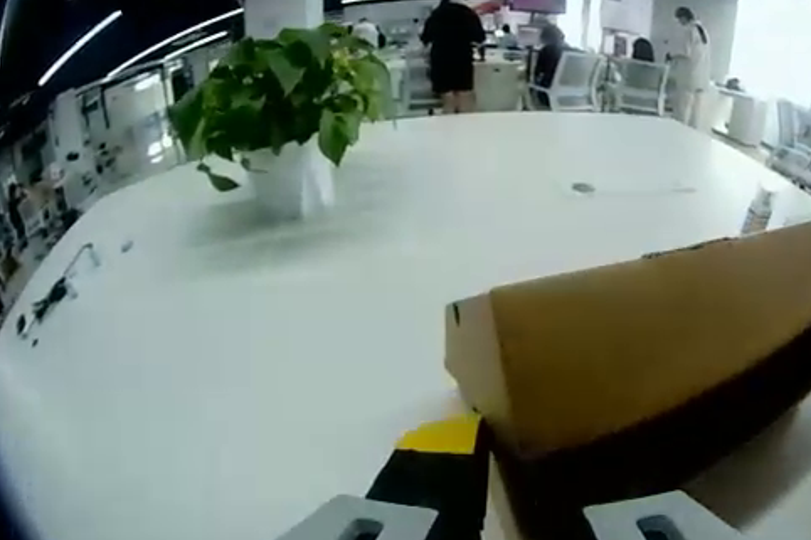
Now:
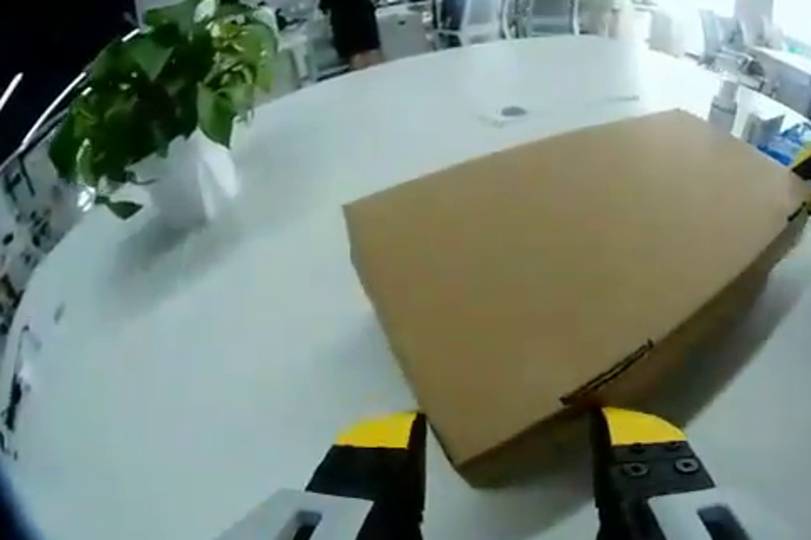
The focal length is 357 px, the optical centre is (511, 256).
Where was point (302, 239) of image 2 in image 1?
[389, 258]
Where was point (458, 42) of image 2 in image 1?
[547, 101]
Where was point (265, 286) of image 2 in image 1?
[352, 287]
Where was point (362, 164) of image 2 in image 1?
[449, 207]
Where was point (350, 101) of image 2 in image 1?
[444, 144]
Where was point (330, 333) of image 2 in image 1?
[403, 336]
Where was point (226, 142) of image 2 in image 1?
[336, 160]
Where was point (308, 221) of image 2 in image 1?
[397, 244]
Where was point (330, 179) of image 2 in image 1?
[420, 213]
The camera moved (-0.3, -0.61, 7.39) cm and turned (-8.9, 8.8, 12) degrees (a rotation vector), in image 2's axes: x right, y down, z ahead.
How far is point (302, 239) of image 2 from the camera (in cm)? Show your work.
Match in image 1: (389, 258)
Lens distortion: too large to triangulate
Depth by eye ~ 30.7 cm
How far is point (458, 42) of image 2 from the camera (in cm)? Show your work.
Match in image 1: (547, 101)
Lens distortion: too large to triangulate
Depth by eye ~ 227.5 cm
